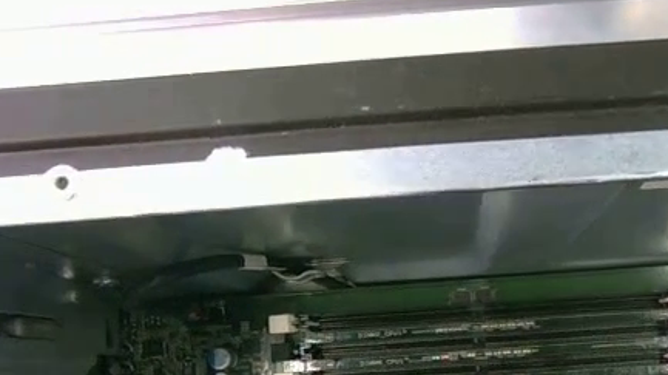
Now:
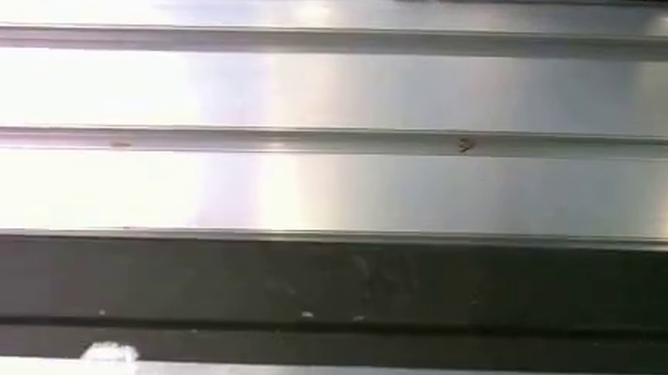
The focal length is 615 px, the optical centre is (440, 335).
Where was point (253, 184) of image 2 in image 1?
hidden
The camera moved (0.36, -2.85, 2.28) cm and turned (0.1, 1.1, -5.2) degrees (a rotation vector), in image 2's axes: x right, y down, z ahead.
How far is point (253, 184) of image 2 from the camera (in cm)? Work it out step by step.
In image 1: hidden, so can't triangulate
Estimated depth ≈ 24.2 cm
